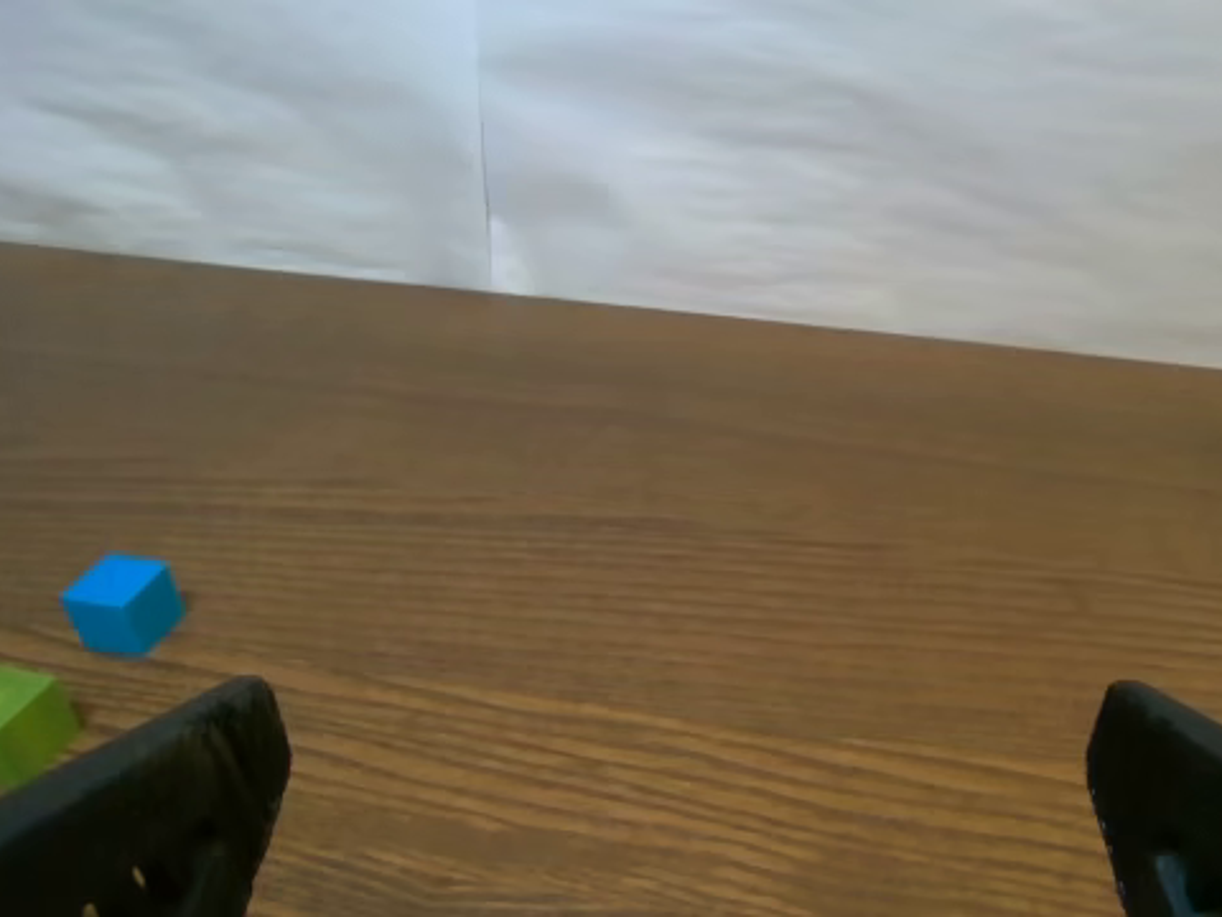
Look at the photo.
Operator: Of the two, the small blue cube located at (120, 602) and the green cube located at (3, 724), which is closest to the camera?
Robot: the green cube
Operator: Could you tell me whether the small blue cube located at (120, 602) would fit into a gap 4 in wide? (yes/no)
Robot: yes
